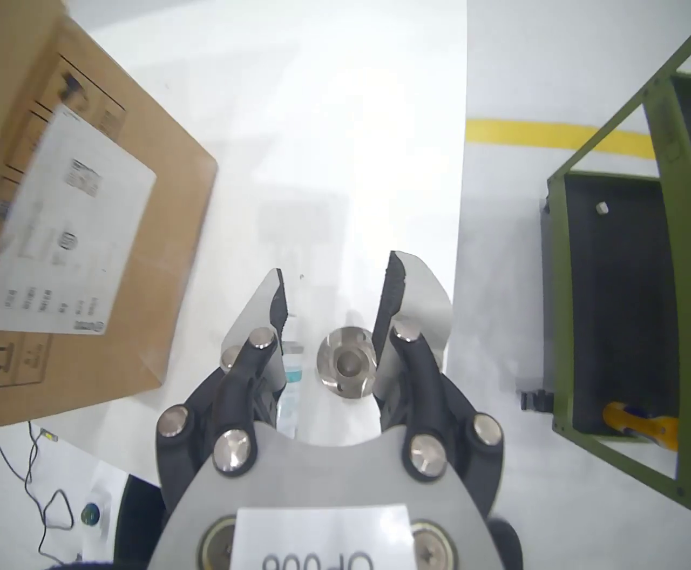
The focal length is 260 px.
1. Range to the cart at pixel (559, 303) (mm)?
Roughly 616 mm.
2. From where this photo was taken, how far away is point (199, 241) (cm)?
Looks like 26.7 cm.
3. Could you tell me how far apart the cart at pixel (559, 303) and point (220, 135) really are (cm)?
Looks like 79.8 cm.
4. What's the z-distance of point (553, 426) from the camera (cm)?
Roughly 59.5 cm from the viewpoint.
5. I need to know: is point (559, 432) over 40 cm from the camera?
yes
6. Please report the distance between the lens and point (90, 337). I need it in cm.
17.4 cm from the camera.
